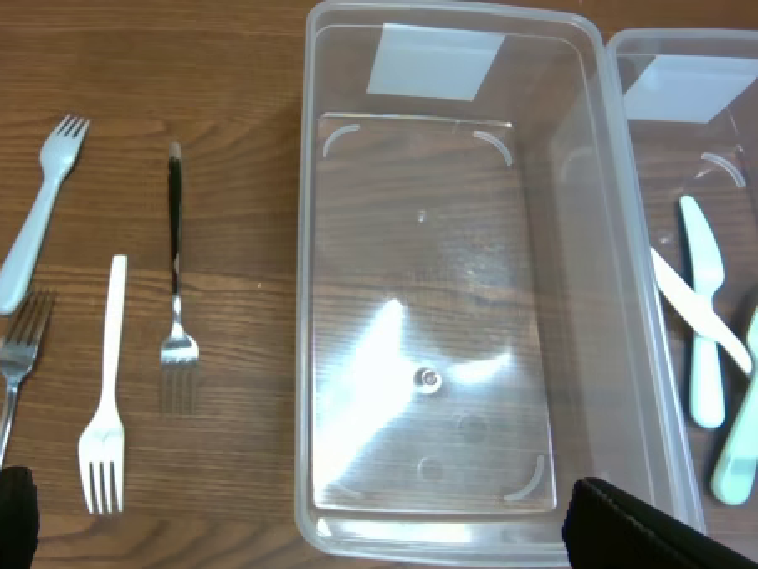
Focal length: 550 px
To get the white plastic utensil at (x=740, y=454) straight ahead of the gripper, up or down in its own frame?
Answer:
down
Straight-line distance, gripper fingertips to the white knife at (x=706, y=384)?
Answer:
38.0 cm
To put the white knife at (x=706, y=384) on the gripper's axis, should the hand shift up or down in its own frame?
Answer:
down
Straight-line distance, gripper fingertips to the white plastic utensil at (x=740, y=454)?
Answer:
38.1 cm
